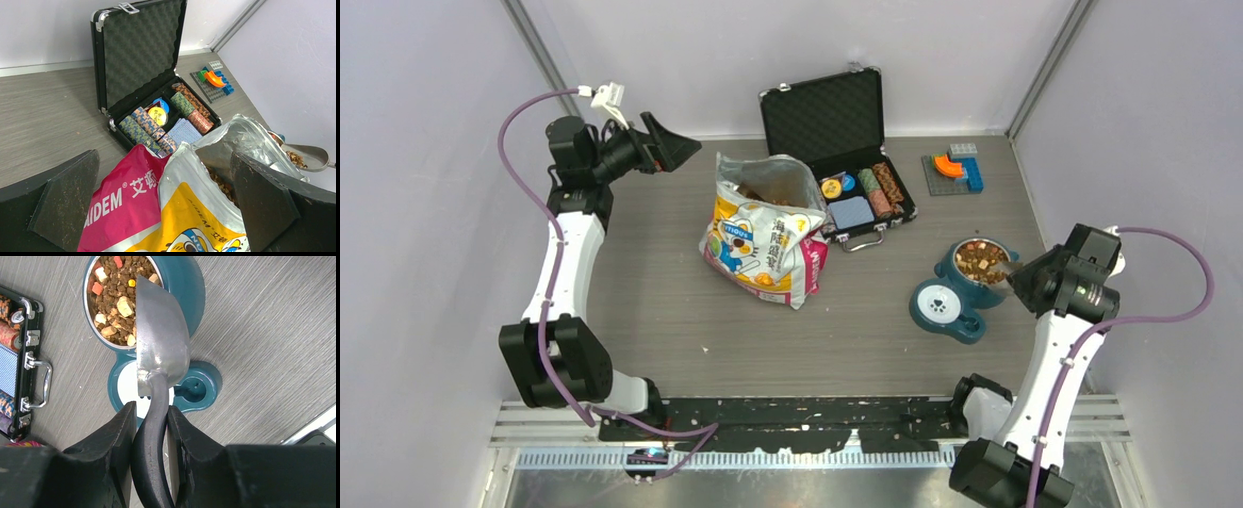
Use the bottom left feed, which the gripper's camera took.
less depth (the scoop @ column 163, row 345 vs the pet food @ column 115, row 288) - The scoop
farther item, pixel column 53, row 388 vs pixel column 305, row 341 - Pixel column 53, row 388
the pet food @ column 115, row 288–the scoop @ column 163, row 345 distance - 5.9 inches
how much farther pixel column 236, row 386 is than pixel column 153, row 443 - 8.0 inches
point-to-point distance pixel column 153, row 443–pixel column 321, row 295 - 10.4 inches
